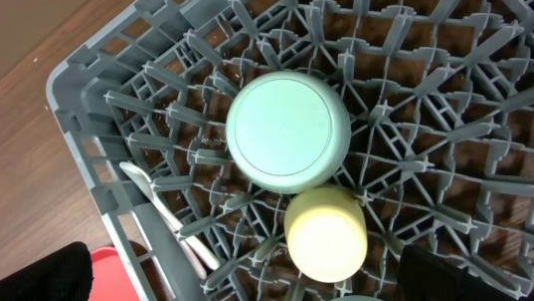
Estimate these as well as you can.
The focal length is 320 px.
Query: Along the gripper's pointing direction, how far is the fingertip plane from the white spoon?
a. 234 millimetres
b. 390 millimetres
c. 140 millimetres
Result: a
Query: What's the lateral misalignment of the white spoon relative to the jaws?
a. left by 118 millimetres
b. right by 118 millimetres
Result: a
